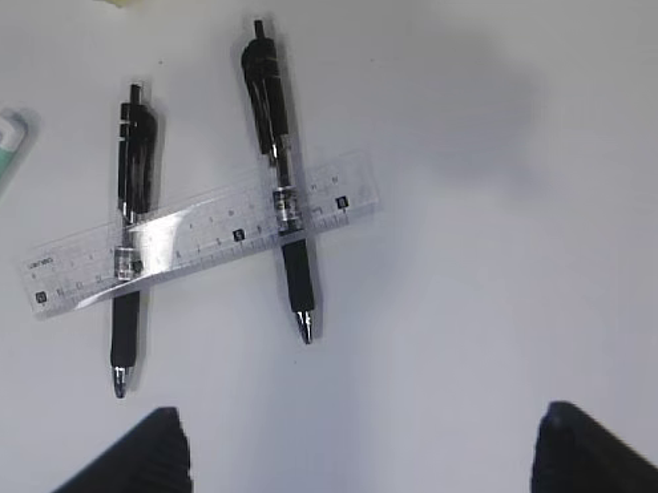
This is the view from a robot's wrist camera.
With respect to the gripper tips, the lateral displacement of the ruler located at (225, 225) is 57 mm left.
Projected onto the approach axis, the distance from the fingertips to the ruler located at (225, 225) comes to 187 mm.
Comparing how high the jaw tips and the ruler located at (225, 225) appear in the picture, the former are lower.
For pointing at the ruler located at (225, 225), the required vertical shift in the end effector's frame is down.
